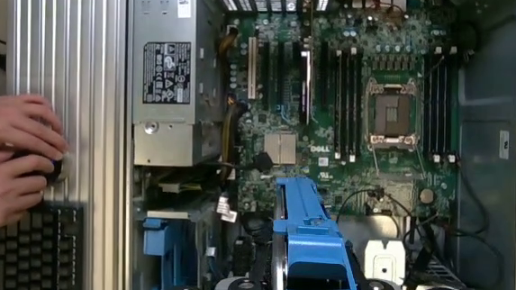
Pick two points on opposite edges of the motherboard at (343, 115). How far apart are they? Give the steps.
Physical size ≈ 29.3 cm
Endpoints: (343, 7), (343, 212)
Size in the image = 212 - 7 = 205 px
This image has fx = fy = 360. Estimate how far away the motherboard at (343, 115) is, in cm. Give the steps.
Distance = focal length × physical size / size in the image = 360 × 29.3 / 205 = 51.5 cm
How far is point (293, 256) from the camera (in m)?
0.102
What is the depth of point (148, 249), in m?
0.380
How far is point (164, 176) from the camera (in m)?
0.434
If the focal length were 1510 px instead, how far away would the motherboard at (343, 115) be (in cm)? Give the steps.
Distance = focal length × physical size / size in the image = 1510 × 29.3 / 205 = 215.8 cm
